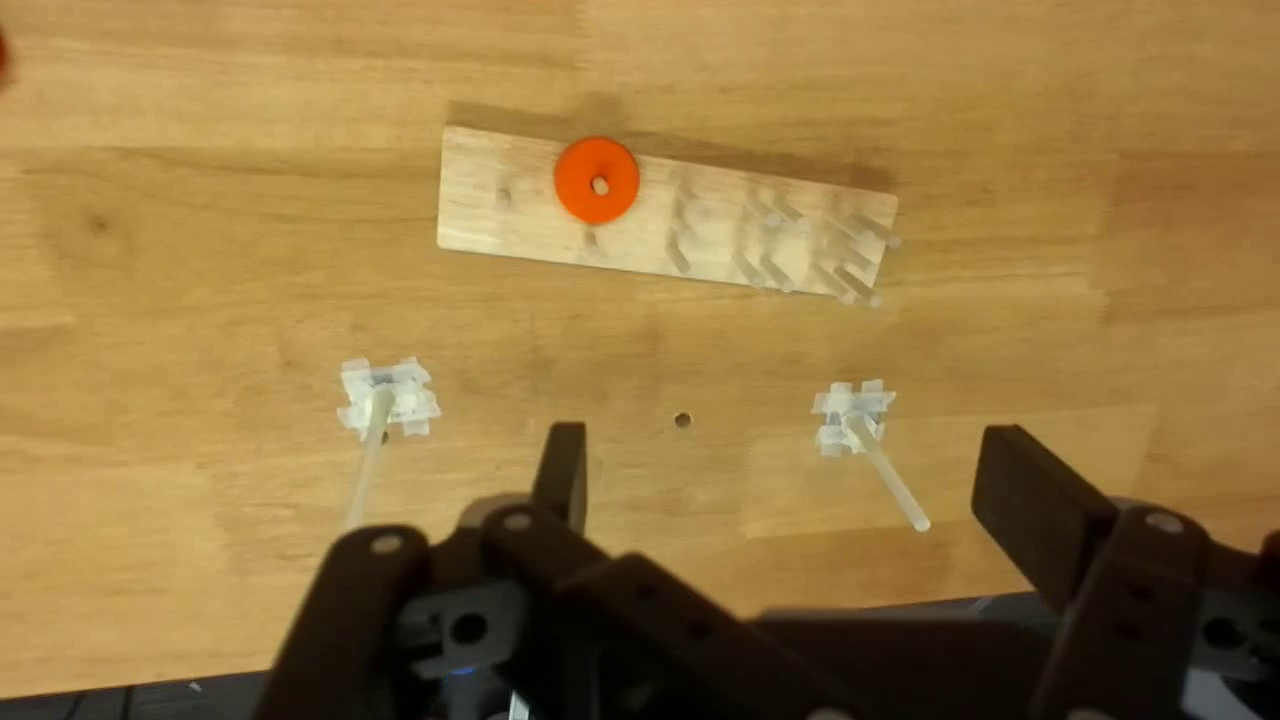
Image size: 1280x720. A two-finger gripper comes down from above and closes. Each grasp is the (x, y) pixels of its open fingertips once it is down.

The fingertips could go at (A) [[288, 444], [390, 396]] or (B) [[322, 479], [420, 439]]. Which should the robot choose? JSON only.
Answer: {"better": "B", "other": "misses"}

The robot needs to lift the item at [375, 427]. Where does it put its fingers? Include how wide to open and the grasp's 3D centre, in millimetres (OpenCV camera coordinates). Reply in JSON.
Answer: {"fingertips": [[342, 440], [405, 448]], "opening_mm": 29, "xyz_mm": [-133, 39, 364]}

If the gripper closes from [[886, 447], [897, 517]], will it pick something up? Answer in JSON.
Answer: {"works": true}

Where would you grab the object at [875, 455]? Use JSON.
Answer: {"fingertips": [[864, 482], [921, 475]]}

